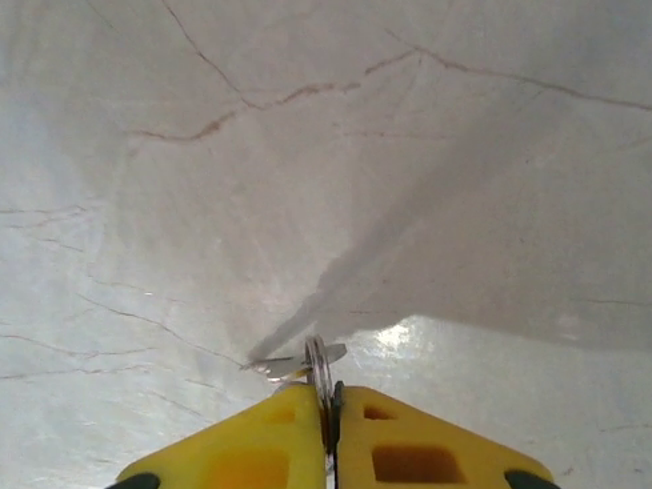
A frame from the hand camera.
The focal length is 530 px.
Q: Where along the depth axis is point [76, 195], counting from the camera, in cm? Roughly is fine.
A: 13 cm or so.
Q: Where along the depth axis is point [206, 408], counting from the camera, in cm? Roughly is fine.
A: 14 cm or so.
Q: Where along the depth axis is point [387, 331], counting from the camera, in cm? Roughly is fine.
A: 11 cm or so.
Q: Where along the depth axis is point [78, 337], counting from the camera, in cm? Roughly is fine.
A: 15 cm or so.
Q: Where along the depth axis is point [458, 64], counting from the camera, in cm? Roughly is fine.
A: 9 cm or so.
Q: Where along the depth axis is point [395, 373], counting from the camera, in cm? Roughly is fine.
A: 12 cm or so.
